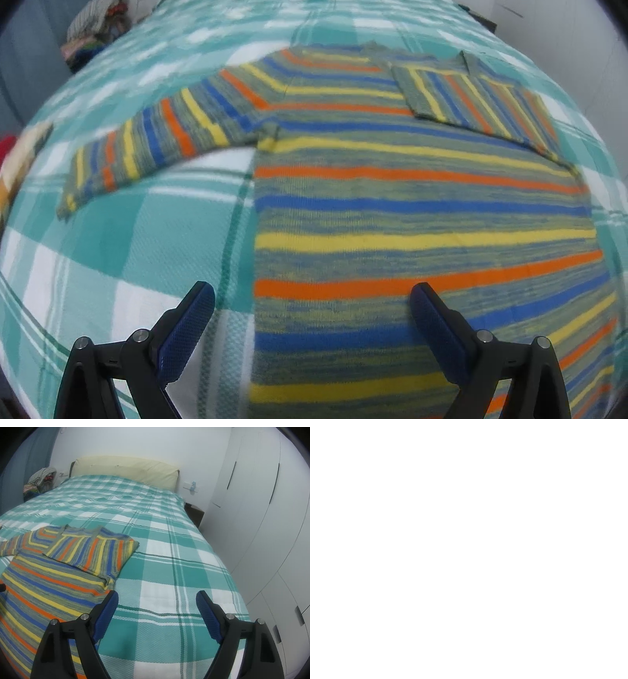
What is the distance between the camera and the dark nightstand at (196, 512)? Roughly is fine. Its depth is about 54 inches.
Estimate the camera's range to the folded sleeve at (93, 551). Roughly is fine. Estimated at 11 inches.
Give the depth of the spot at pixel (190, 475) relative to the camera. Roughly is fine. Depth: 53 inches.
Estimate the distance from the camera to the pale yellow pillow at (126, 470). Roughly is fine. Close to 45 inches.
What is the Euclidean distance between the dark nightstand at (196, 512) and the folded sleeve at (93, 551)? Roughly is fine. Straight line: 56 inches.
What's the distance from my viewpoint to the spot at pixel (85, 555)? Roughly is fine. Its depth is about 10 inches.
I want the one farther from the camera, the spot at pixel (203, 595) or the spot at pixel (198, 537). The spot at pixel (198, 537).
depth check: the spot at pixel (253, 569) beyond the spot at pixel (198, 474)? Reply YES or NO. NO
